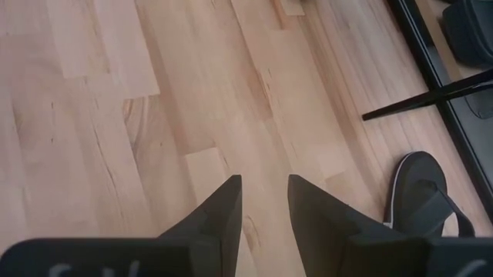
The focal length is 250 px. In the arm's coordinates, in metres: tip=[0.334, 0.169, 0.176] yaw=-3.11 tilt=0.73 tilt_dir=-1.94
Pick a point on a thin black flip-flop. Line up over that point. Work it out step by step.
Thin black flip-flop: at (421, 206)
Going straight down, the gripper lands at: (198, 203)
Gap right in the image ≈ 0.300 m
Gap up in the image ≈ -0.001 m
Image right, in the arm's axes = (cos(yaw), sin(yaw)) = (cos(-3.11), sin(-3.11)) = (-1.000, -0.032)
Image up, in the arm's axes = (-sin(yaw), cos(yaw)) = (0.032, -1.000)
Move = gap right × image right + gap up × image up = 0.300 × (-1.000, -0.032) + (-0.001) × (0.032, -1.000) = (-0.300, -0.009) m
Goal = tip + move = (0.334, 0.169) + (-0.300, -0.009) = (0.034, 0.160) m
Distance to move = √((-0.300)² + (-0.009)²) = 0.300 m
Lined up before the move (within 0.02 m)? 0.300 ≥ 0.02, so no
